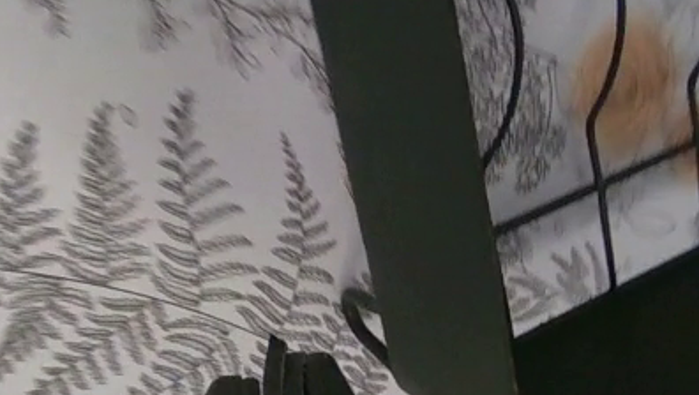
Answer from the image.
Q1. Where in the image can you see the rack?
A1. (375, 69)

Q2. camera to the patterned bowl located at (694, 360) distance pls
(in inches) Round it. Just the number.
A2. No patterned bowl in this image

